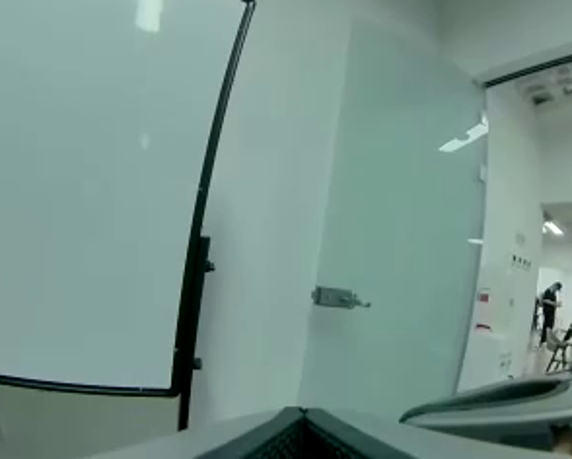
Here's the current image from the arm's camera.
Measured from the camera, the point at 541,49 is 111.1 centimetres away.
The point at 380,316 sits 118.6 centimetres from the camera.
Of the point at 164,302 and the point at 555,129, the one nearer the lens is the point at 164,302.
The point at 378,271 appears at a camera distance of 120.2 centimetres.
